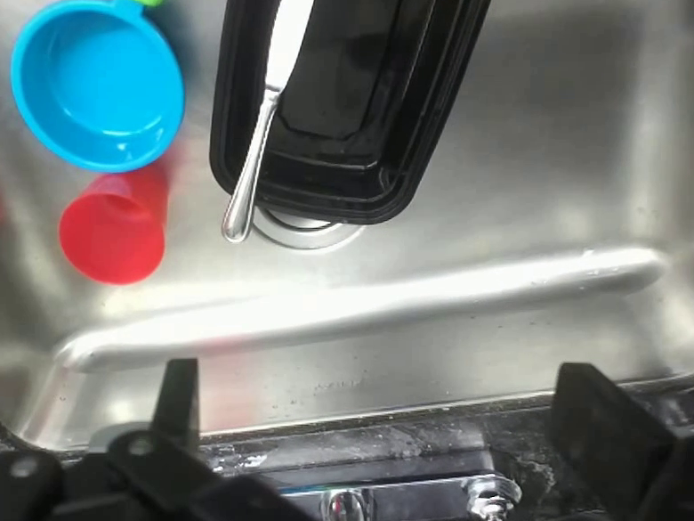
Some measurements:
Teleop here, how wide is the red cup located at [111, 227] so I can set the jaws?
Answer: 74 millimeters
Depth reading at the black container?
Answer: 437 millimeters
What's the depth of the drain located at [301, 233] in this frame?
Answer: 550 millimeters
